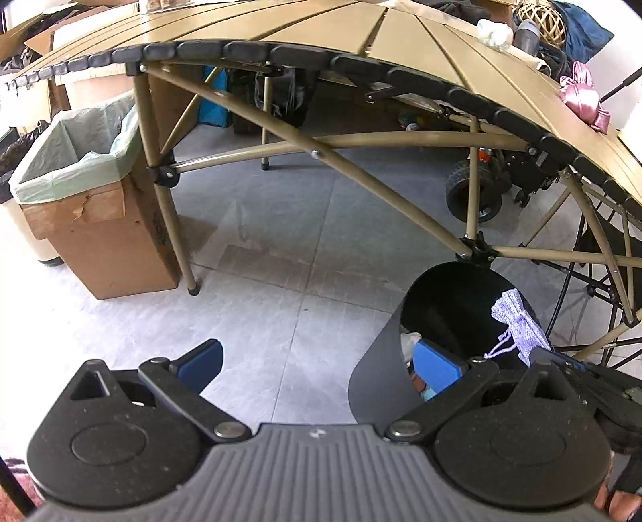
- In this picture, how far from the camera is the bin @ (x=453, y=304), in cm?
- Around 41.2 centimetres.
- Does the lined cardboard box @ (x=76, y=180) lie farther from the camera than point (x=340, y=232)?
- No.
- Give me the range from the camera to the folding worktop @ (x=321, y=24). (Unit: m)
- Around 0.176 metres.
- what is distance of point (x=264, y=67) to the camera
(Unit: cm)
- Around 53.2 centimetres.
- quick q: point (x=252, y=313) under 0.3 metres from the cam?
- No.
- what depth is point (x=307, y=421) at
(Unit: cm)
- Around 47.3 centimetres.
